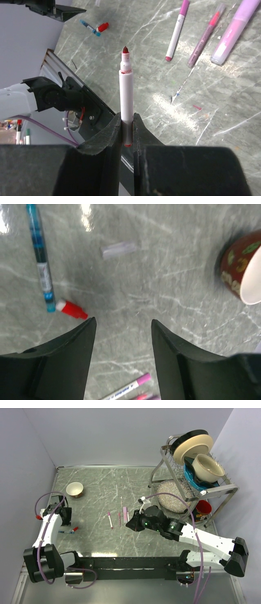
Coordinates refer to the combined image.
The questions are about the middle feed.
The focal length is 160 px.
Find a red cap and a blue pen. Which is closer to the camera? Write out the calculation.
Red cap: at (72, 309), depth ~ 19.7 cm
Blue pen: at (41, 257), depth ~ 16.0 cm
Comparison: 16.0 < 19.7
Answer: blue pen
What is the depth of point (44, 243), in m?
0.162
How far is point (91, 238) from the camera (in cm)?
17.7
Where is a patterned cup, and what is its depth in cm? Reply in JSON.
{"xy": [240, 265], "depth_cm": 21.3}
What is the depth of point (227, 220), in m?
0.236
